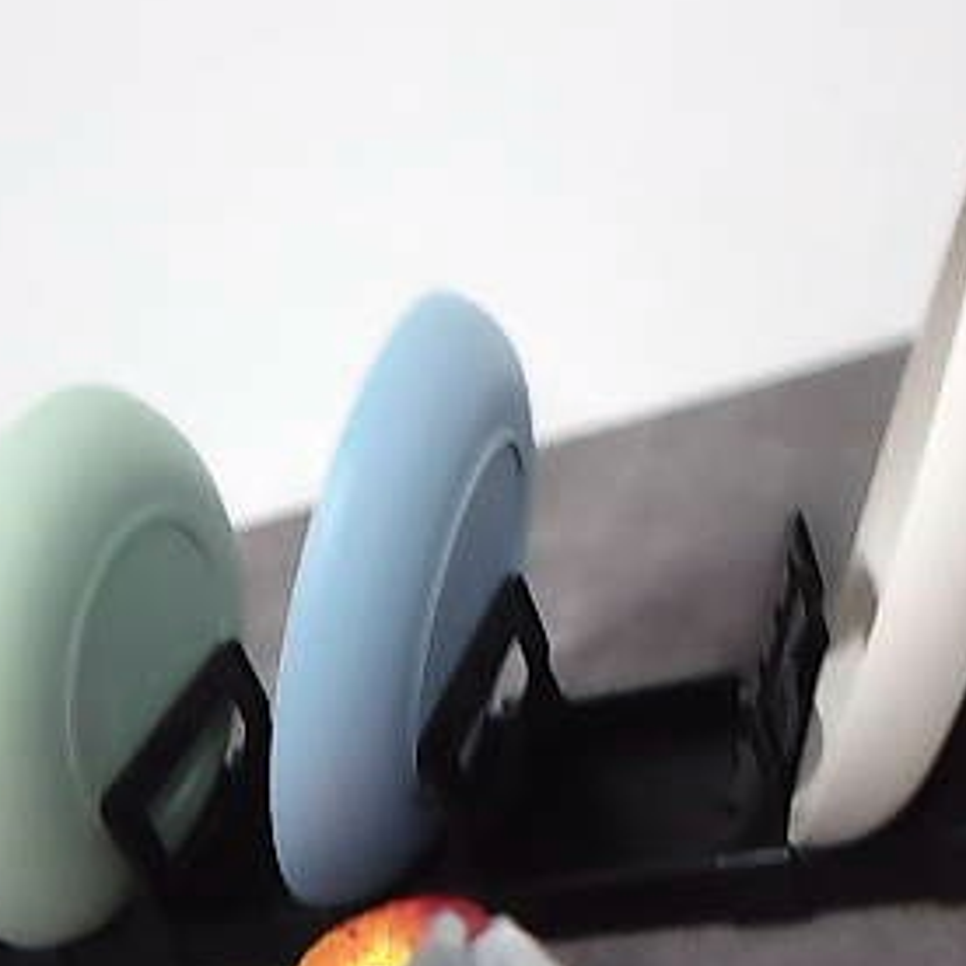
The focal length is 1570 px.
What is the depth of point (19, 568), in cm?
45.7
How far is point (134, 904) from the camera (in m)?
0.545
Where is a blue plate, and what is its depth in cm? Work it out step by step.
Pixel: (414, 547)
Edges: (301, 894), (490, 319)
Size in the image = √((490 − 301)² + (894 − 319)²) = 605 px
Real size ≈ 17.8 cm
Distance from the camera = focal length × real size / size in the image = 1570 × 17.8 / 605 = 46.2 cm
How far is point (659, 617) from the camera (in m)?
0.639
